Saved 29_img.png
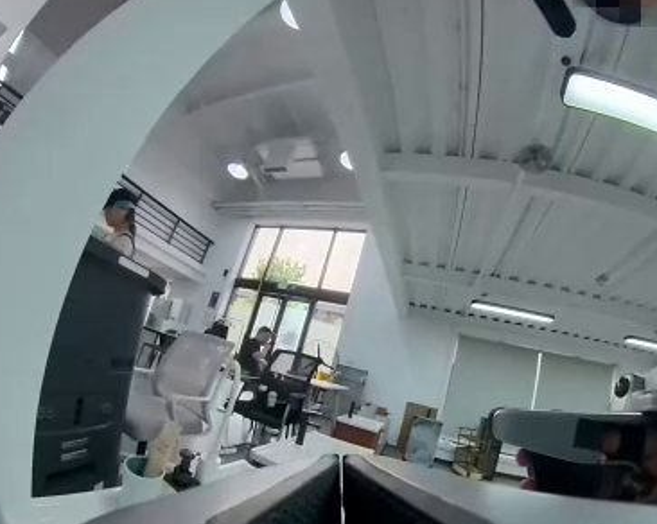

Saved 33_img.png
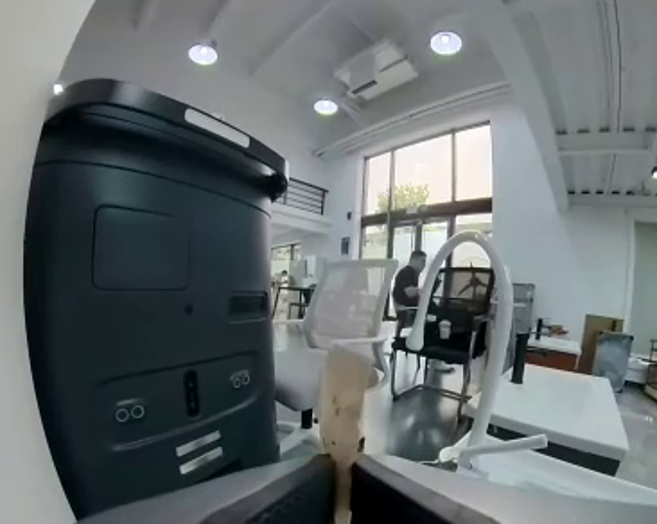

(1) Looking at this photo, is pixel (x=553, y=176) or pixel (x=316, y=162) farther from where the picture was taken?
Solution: pixel (x=316, y=162)
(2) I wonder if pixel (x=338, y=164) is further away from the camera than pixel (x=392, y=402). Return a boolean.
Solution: true
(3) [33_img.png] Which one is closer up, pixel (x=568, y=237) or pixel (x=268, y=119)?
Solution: pixel (x=568, y=237)
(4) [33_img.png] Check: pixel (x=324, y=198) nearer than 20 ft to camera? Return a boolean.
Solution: false
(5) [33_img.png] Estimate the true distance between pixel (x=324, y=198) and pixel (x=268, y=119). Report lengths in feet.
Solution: 7.9
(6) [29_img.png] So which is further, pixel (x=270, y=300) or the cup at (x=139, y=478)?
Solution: pixel (x=270, y=300)
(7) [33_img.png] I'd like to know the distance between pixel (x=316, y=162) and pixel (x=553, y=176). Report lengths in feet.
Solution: 18.3
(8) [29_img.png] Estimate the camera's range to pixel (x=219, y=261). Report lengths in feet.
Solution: 23.2
